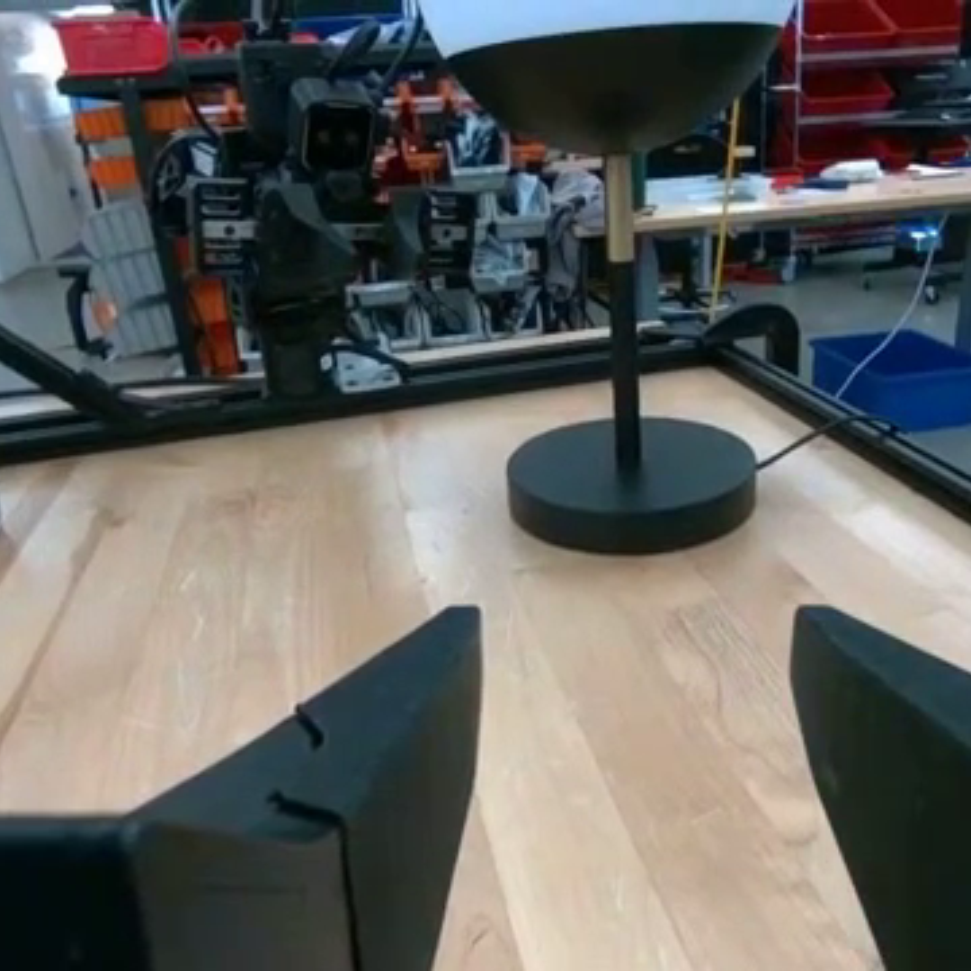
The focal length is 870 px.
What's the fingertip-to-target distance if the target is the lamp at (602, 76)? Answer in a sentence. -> The Euclidean distance from the gripper fingertips to the lamp at (602, 76) is 0.349 metres.
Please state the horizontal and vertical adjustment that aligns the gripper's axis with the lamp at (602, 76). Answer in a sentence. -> The sideways and vertical offset from the gripper's axis to the lamp at (602, 76) is 0.013 metres right and 0.093 metres up.
